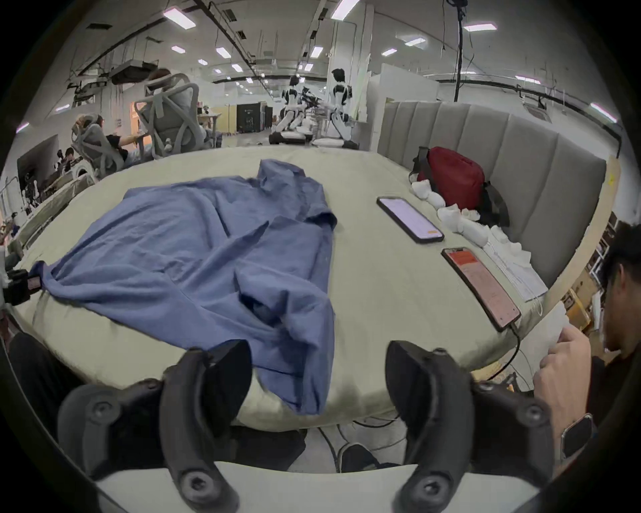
- quick q: the spot at pixel (480,273) farther from cam than the spot at pixel (292,174)?
- no
- How much distance separates the camera from the spot at pixel (356,104) (millimeters)?
- 2518 millimetres
- Tell me the distance from the viewpoint to the spot at pixel (377,394). Answer in millimeters.
- 119 millimetres
